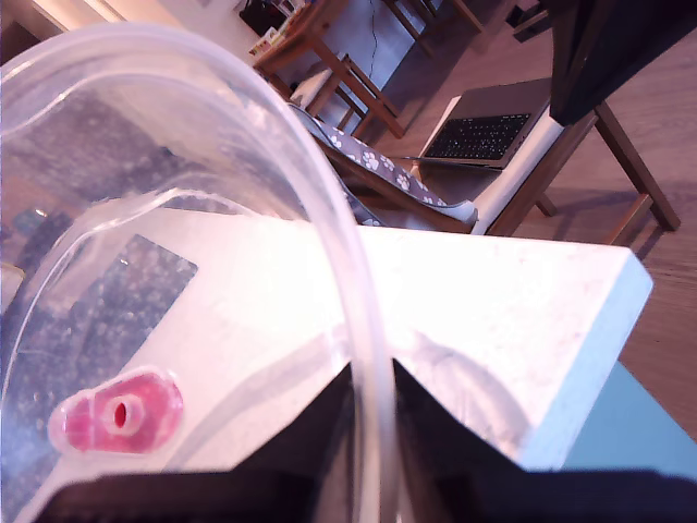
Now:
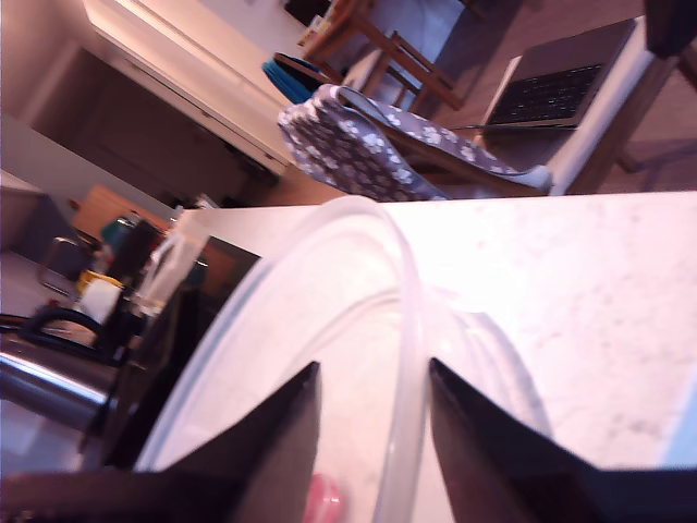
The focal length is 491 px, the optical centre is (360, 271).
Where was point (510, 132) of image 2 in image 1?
[443, 166]
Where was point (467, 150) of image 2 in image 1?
[403, 179]
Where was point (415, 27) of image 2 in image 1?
[366, 53]
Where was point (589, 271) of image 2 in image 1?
[481, 302]
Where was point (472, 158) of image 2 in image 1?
[406, 187]
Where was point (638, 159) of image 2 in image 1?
[556, 204]
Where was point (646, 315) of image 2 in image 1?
[519, 343]
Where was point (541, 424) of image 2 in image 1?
hidden
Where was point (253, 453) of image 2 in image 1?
on the gripper
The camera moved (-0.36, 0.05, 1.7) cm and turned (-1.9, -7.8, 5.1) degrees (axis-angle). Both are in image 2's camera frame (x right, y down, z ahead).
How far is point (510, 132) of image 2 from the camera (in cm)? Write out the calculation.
Same point in image 1: (443, 166)
Lens distortion: small
With the camera's turn undone = (443, 166) rotated by (1.9, 7.8, -5.1) degrees = (504, 135)
Shift in x = 504 - 510 = -6 px, too small to triangulate
Depth by eye ≈ 104.4 cm
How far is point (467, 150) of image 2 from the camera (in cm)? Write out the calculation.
Same point in image 1: (403, 179)
Lens distortion: small
With the camera's turn undone = (403, 179) rotated by (1.9, 7.8, -5.1) degrees = (463, 153)
Shift in x = 463 - 467 = -4 px, too small to triangulate
Depth by eye ≈ 79.4 cm
